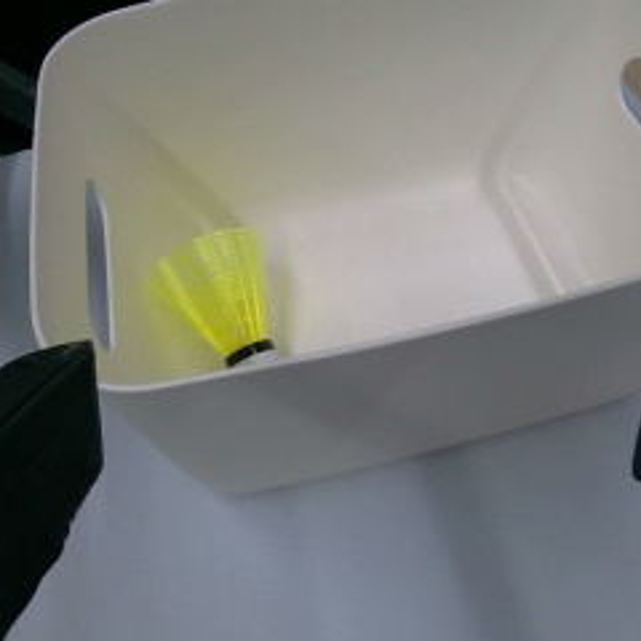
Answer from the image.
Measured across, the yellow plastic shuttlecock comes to 0.049 m.
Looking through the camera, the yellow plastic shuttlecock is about 0.296 m away.
